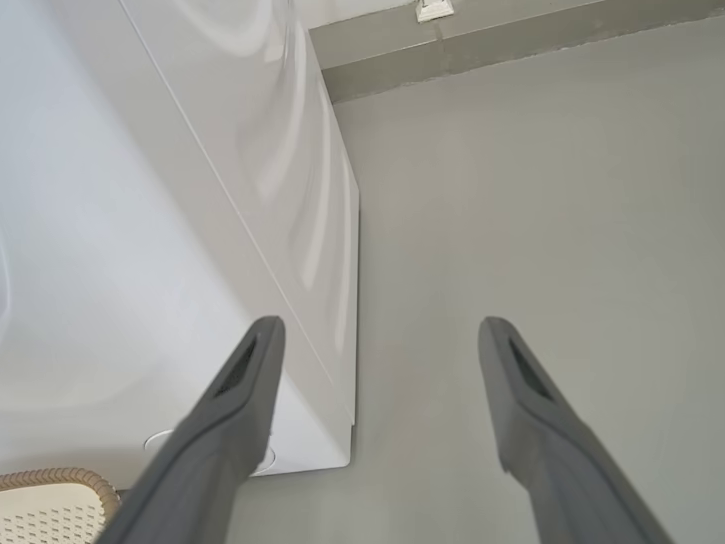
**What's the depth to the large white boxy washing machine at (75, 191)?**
21.7 centimeters.

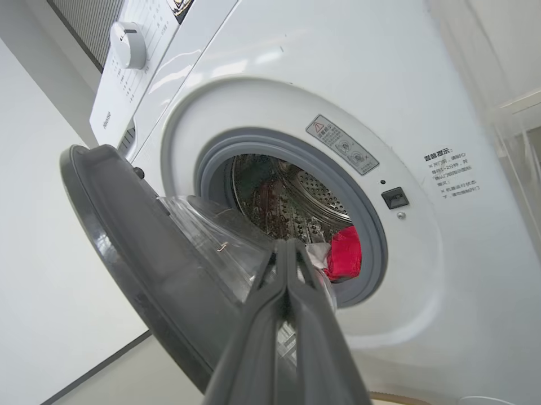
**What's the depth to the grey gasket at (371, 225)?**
30.7 centimeters.

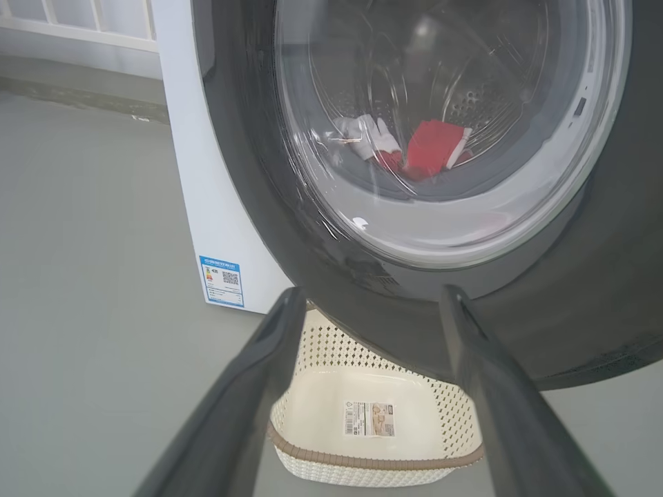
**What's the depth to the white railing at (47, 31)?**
105.3 centimeters.

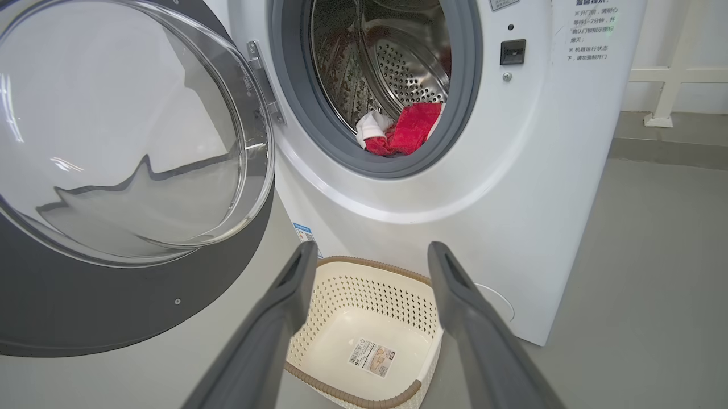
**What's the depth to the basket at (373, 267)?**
52.9 centimeters.

